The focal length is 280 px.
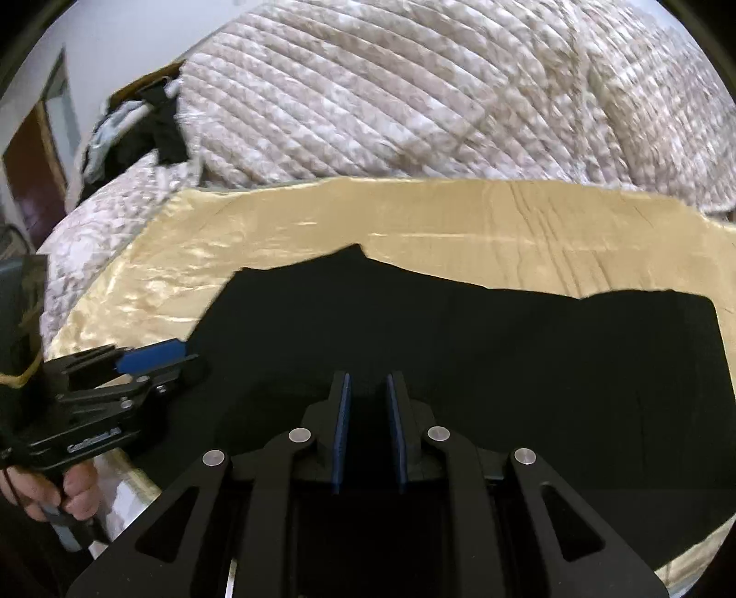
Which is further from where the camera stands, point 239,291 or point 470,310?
point 239,291

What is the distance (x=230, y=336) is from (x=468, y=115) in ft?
1.39

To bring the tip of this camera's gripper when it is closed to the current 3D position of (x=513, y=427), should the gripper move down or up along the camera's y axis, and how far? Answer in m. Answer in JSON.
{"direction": "down", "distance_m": 0.019}

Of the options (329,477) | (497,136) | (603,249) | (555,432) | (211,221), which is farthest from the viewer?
(211,221)

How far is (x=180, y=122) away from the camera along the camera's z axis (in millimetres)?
453

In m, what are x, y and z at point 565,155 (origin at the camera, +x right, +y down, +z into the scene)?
(0.332, -0.256, 0.333)

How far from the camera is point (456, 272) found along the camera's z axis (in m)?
0.22

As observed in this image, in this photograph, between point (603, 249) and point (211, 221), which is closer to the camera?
point (603, 249)

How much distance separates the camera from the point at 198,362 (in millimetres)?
156

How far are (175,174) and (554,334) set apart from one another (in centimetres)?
73.0

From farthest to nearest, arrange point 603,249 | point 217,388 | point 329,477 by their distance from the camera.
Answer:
point 603,249, point 217,388, point 329,477

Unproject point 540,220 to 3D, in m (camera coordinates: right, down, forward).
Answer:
(0.189, -0.096, 0.253)

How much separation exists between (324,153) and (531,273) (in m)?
0.41

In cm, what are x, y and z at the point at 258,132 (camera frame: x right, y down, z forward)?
(-21.5, -35.0, 45.4)

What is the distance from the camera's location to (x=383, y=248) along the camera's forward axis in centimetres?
26.0

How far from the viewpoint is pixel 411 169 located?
0.42 meters

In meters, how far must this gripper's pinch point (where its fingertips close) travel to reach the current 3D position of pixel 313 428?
0.05

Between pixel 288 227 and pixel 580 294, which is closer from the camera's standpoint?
pixel 580 294

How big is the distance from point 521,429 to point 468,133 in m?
0.42

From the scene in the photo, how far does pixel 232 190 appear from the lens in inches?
19.84

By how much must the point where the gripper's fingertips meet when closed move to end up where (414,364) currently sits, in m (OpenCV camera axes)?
(0.025, -0.006, 0.020)

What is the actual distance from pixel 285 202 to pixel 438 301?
1.098 ft

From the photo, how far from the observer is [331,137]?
1.406 feet

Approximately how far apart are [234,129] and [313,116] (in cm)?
18.6

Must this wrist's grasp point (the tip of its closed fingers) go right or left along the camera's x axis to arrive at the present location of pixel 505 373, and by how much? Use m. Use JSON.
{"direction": "right", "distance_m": 0.071}

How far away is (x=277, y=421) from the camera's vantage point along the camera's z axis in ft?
0.45

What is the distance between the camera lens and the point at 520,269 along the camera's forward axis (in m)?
0.20
